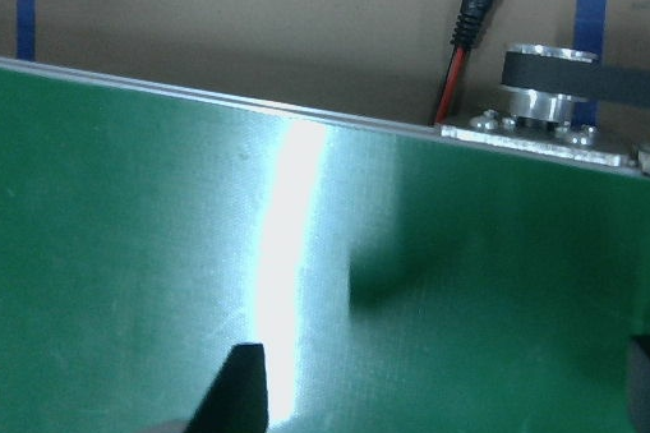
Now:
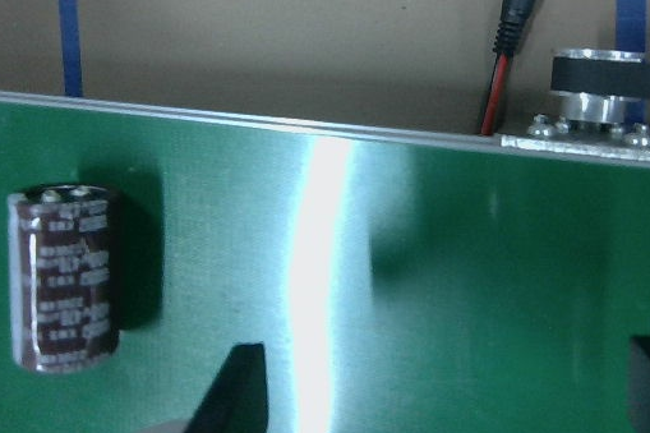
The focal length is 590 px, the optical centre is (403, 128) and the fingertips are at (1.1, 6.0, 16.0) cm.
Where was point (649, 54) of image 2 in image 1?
[605, 56]
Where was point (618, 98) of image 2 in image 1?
[566, 98]
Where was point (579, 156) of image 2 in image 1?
[516, 151]
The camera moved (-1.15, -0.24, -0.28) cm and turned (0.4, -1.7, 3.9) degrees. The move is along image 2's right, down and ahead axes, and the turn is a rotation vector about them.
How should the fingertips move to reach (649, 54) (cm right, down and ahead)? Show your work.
In image 1: (605, 56)
Lens distortion: small
Corrected for the turn = (605, 56) rotated by (-0.4, 1.7, -3.9) degrees = (619, 45)
Disparity in x = 619 - 649 = -30 px
Pixels from centre = 619 - 403 = 216 px
Depth = (focal length * move right - pixels from centre * move ahead) / disparity = (590 * (-1.15) - 216 * (-0.28)) / (-30) = (-678.5 - (-60.48)) / (-30) = -618.02 / (-30) = 20.6 cm
Right of the camera = (x - centre x) * depth / focal length = (649 - 403) * 20.6 / 590 = 8.6 cm
Down from the camera = (y - centre y) * depth / focal length = (54 - 128) * 20.6 / 590 = -2.6 cm
Offset = (right, down, depth) - fingertips = (8.6, -2.6, 20.6) - (1.1, 6.0, 16.0) = (7.5, -8.6, 4.6) cm
Would closing now pinch that exact spot? no
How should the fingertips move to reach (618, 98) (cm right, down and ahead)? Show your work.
In image 1: (566, 98)
Lens distortion: small
Corrected for the turn = (566, 98) rotated by (-0.4, 1.7, -3.9) degrees = (583, 90)
Disparity in x = 583 - 618 = -35 px
Pixels from centre = 583 - 403 = 180 px
Depth = (focal length * move right - pixels from centre * move ahead) / disparity = (590 * (-1.15) - 180 * (-0.28)) / (-35) = (-678.5 - (-50.4)) / (-35) = -628.1 / (-35) = 17.9 cm
Right of the camera = (x - centre x) * depth / focal length = (618 - 403) * 17.9 / 590 = 6.5 cm
Down from the camera = (y - centre y) * depth / focal length = (98 - 128) * 17.9 / 590 = -0.9 cm
Offset = (right, down, depth) - fingertips = (6.5, -0.9, 17.9) - (1.1, 6.0, 16.0) = (5.4, -6.9, 1.9) cm
Would closing now pinch that exact spot? no
